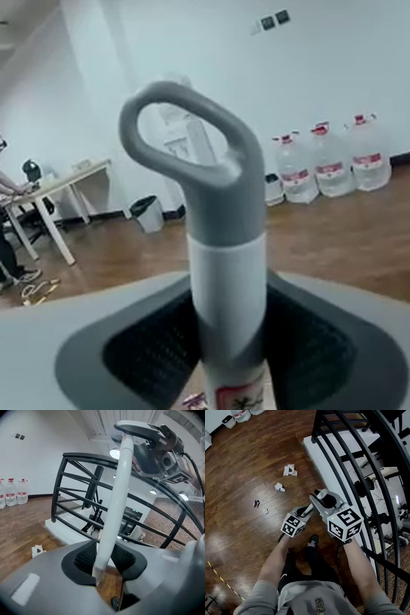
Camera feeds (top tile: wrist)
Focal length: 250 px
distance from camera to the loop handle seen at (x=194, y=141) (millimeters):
2084
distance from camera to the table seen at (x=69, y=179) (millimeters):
2464
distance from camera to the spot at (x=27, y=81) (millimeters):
2904
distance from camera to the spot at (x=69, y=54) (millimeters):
2413
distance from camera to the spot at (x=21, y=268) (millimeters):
2333
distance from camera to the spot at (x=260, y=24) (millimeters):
1580
